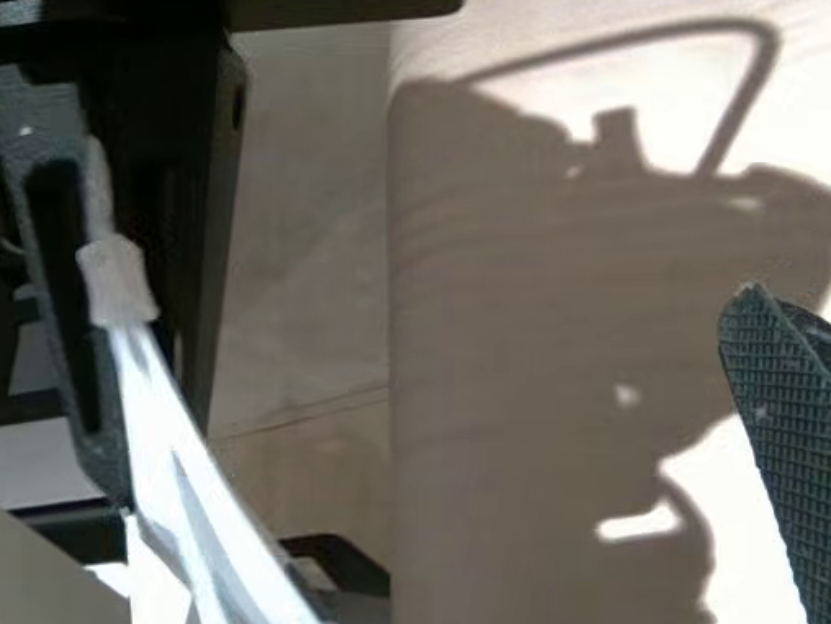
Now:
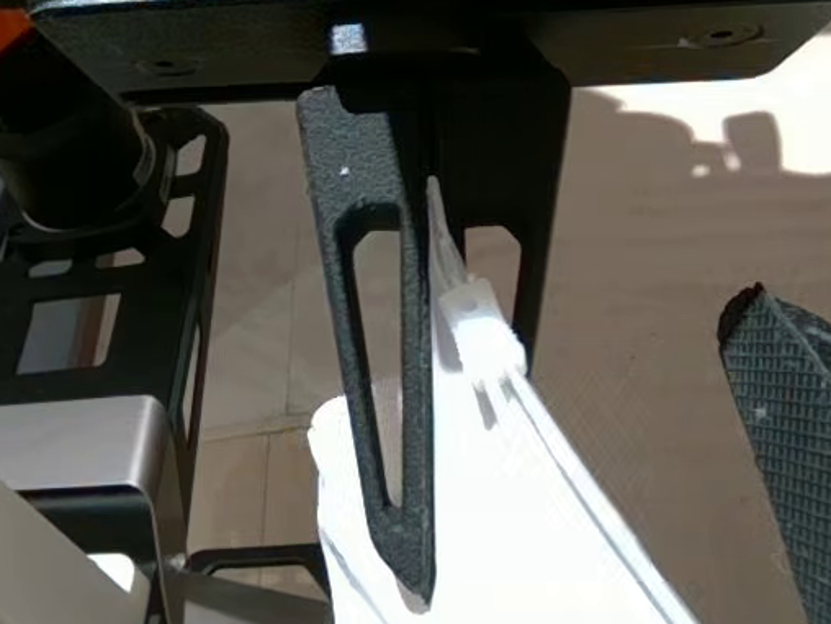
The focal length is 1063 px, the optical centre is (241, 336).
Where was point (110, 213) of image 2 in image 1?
hidden
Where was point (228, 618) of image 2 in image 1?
hidden
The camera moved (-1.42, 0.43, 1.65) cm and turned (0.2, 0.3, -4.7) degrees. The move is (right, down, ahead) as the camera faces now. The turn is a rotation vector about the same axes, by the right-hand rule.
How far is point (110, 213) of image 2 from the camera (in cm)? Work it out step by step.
Match in image 1: hidden, so can't triangulate
Depth by eye ≈ 61.0 cm
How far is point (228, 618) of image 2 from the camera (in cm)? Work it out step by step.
Match in image 1: hidden, so can't triangulate
Depth by eye ≈ 85.2 cm
